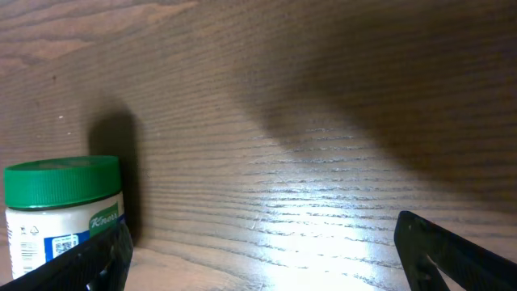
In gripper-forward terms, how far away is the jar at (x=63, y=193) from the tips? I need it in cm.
6.1 centimeters

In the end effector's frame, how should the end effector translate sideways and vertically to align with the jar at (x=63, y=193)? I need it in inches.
left: 4.7 inches / down: 0.9 inches

